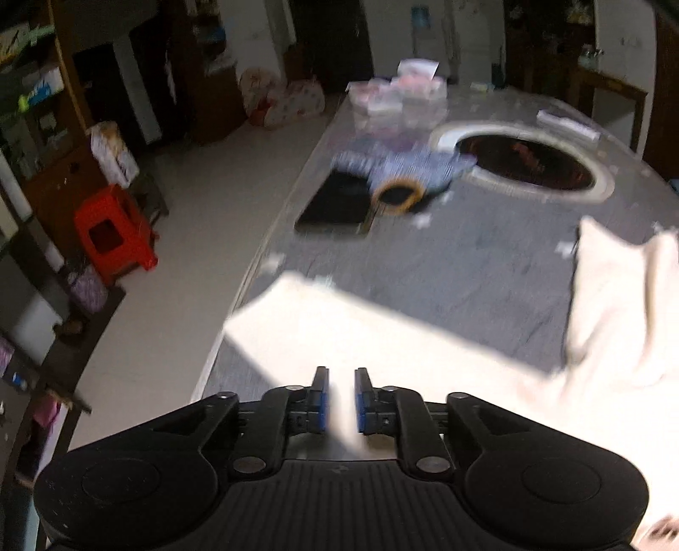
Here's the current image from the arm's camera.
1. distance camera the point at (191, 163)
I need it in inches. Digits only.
109.5
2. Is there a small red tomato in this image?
no
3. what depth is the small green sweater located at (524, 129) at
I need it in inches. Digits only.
not in frame
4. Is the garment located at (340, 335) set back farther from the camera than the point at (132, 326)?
no
